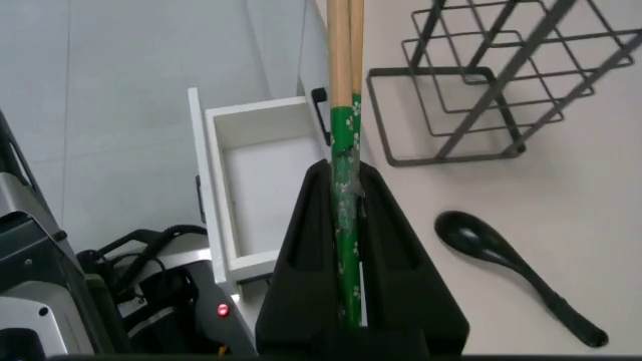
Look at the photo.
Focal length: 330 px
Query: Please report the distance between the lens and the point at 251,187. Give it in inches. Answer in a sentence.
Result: From the lens, the point at 251,187 is about 29.0 in away.
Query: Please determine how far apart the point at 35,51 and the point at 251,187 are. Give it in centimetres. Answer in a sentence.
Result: The 3D distance between the point at 35,51 and the point at 251,187 comes to 127.2 cm.
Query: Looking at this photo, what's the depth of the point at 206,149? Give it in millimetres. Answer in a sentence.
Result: Looking through the camera, the point at 206,149 is about 589 mm away.
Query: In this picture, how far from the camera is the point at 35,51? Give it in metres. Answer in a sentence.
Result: The camera sees the point at 35,51 at a depth of 1.319 m.
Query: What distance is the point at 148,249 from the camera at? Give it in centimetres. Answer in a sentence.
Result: In this image, the depth of the point at 148,249 is roughly 79.0 cm.
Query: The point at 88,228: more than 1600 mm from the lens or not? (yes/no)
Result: no
